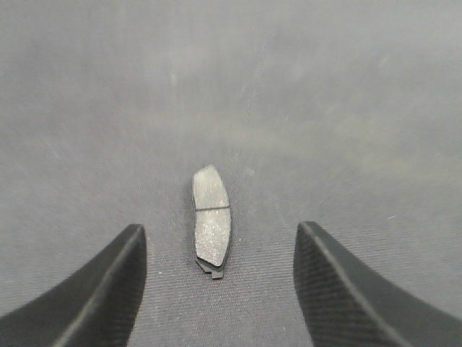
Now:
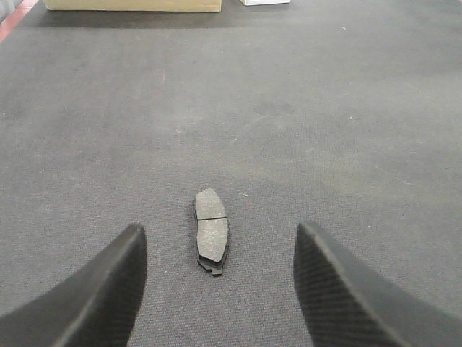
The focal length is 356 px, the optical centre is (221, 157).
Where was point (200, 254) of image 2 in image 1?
[198, 255]
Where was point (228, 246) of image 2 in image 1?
[230, 242]
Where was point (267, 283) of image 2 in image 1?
[272, 288]
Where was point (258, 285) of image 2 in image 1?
[262, 291]
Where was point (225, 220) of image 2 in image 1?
[228, 211]
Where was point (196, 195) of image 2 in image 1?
[195, 175]
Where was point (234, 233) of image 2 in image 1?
[237, 224]
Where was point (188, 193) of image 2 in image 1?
[186, 168]
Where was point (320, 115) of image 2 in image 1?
[347, 56]
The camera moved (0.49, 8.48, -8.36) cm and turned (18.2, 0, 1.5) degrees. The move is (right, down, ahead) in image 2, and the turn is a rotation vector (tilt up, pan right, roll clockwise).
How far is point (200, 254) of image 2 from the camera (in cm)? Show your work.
In image 1: (198, 255)
Lens distortion: small
Corrected for the turn = (198, 255) rotated by (-18.2, 0, -1.5) degrees = (199, 394)
Shift in y = 394 − 254 = 140 px
Pixels from centre = 394 − 157 = 237 px
Depth = (focal length × move down − pixels from centre × move ahead) / shift = (356 × 8.48 − 237 × (-8.36)) / 140 = (3018.88 − (-1981.32)) / 140 = 5000.2 / 140 = 35.7 cm
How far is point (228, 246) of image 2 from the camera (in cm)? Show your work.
In image 1: (230, 242)
Lens distortion: small
Corrected for the turn = (230, 242) rotated by (-18.2, 0, -1.5) degrees = (235, 376)
Shift in y = 376 − 246 = 130 px
Pixels from centre = 376 − 157 = 219 px
Depth = (focal length × move down − pixels from centre × move ahead) / shift = (356 × 8.48 − 219 × (-8.36)) / 130 = (3018.88 − (-1830.84)) / 130 = 4849.72 / 130 = 37.3 cm
